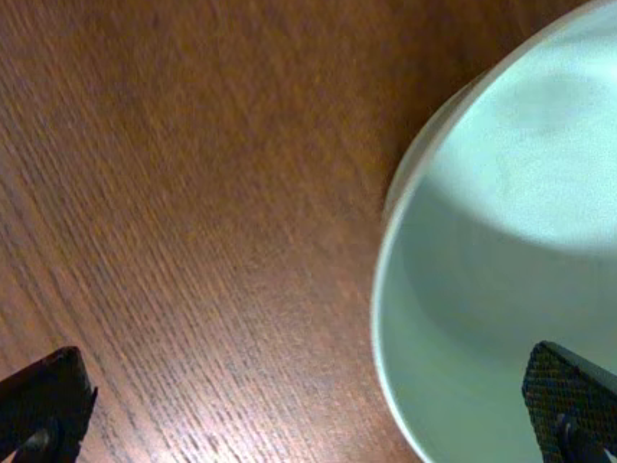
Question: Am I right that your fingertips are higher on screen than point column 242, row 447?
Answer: yes

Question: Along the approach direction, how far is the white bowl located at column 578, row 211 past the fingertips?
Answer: 2.1 inches

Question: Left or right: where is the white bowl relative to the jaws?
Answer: right

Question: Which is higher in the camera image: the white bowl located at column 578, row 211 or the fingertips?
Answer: the white bowl located at column 578, row 211

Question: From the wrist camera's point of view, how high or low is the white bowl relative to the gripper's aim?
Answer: 0.4 inches up

